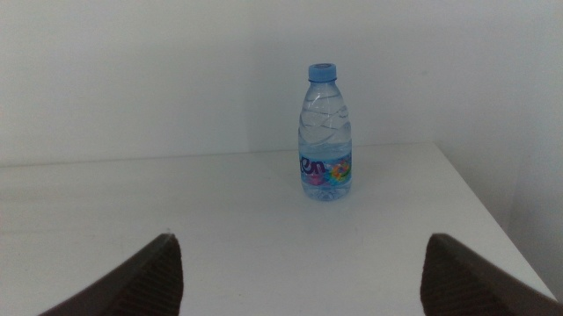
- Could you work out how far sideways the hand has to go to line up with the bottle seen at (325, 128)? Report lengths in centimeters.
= right 4.4
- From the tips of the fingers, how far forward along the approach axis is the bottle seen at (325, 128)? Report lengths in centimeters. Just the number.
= 34.6
